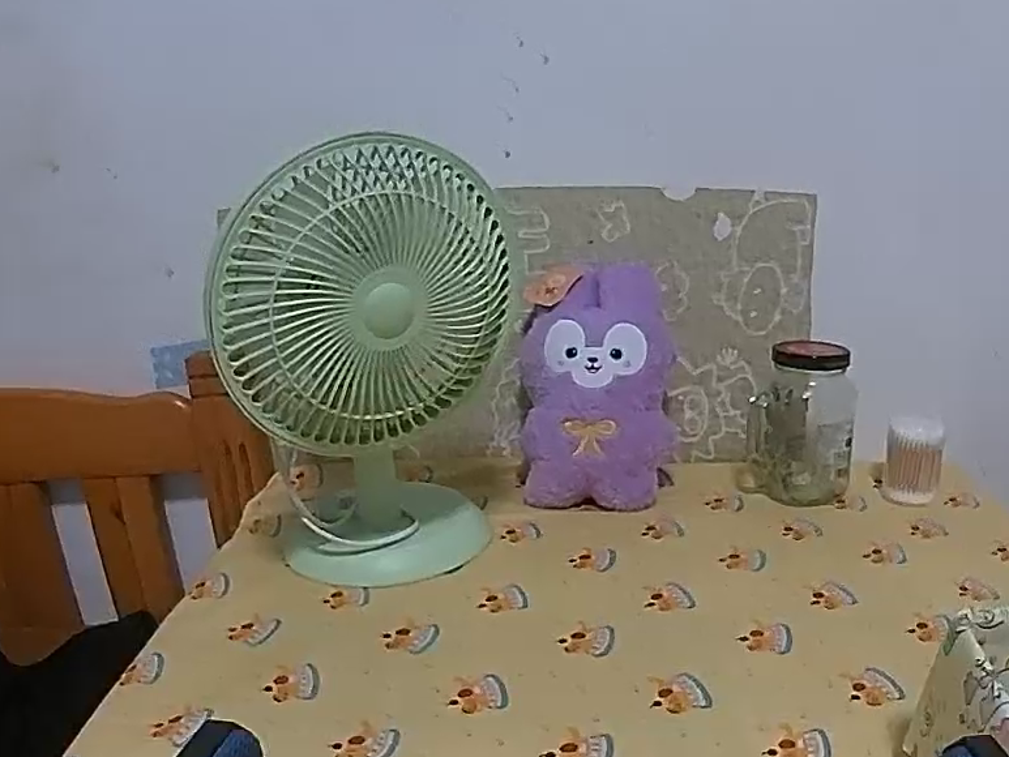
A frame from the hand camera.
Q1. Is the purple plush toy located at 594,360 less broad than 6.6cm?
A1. nope

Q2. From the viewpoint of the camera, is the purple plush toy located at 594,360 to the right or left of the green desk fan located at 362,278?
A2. right

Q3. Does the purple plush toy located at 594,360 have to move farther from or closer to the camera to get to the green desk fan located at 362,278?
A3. closer

